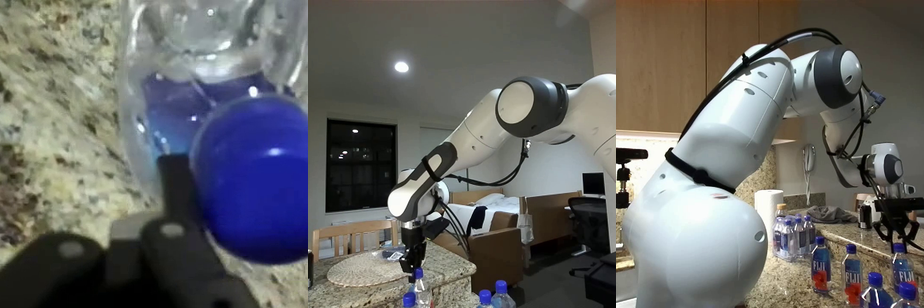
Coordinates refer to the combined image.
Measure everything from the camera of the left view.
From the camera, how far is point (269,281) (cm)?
I'd say 24.9 cm.
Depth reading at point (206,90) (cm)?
I'd say 18.0 cm.
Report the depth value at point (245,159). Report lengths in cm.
About 13.5 cm.
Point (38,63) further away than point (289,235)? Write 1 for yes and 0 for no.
1
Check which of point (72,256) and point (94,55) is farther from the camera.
That's point (94,55).
